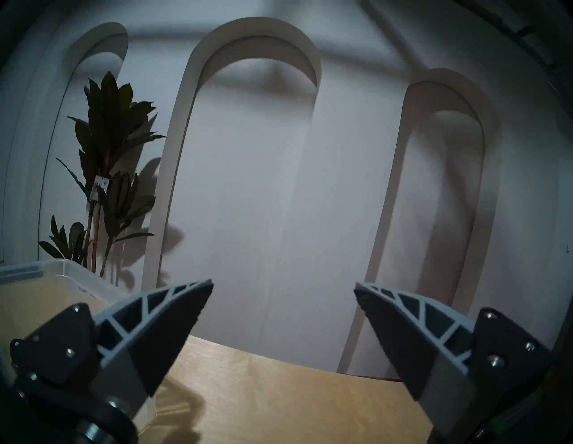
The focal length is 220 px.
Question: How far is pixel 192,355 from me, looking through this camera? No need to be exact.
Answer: 41 centimetres

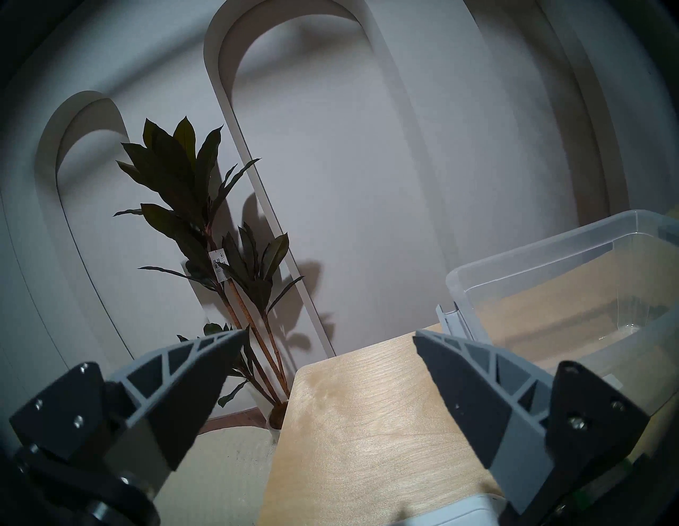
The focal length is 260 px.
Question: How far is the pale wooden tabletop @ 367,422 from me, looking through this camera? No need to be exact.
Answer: 34 centimetres

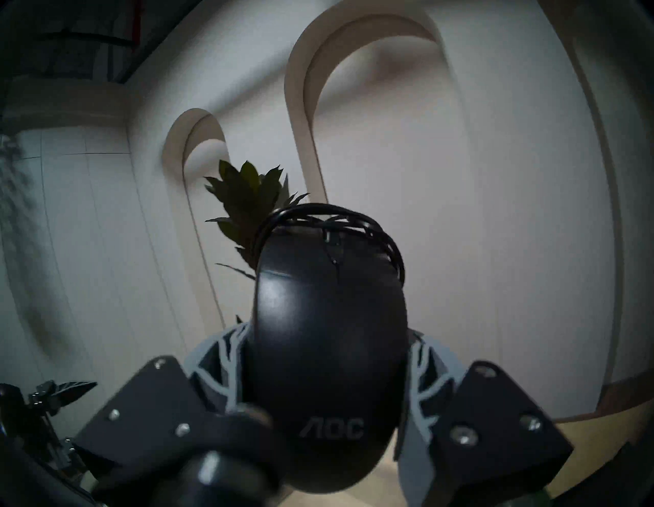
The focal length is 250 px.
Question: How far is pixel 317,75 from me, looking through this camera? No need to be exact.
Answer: 134 centimetres

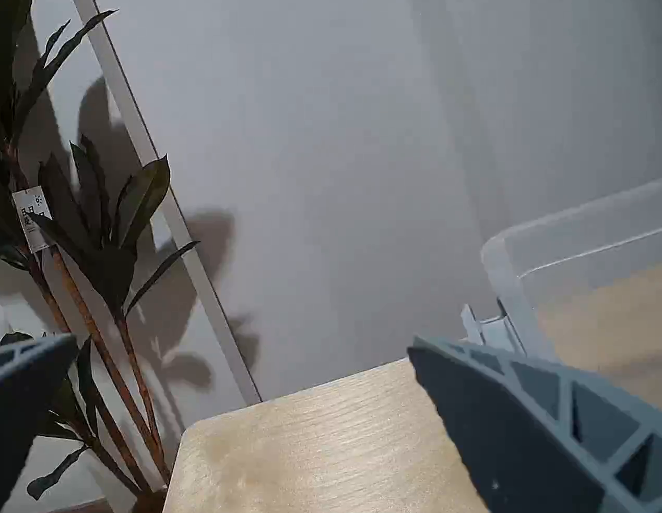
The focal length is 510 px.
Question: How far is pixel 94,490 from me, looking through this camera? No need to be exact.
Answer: 156 centimetres

